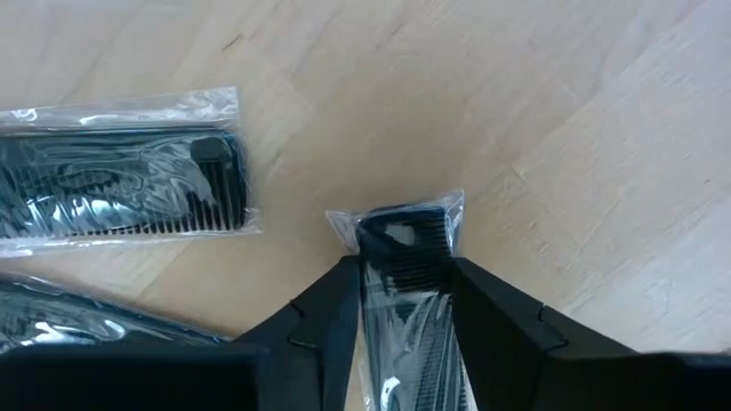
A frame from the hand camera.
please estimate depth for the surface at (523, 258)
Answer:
10.8 cm
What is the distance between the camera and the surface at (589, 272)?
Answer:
10.9 cm
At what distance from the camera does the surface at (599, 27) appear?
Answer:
8.9 cm
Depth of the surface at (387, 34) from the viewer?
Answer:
8.9 cm
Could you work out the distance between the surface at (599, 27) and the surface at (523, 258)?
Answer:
6.2 cm
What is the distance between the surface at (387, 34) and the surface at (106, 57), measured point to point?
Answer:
6.9 cm
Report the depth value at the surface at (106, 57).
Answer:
8.9 cm
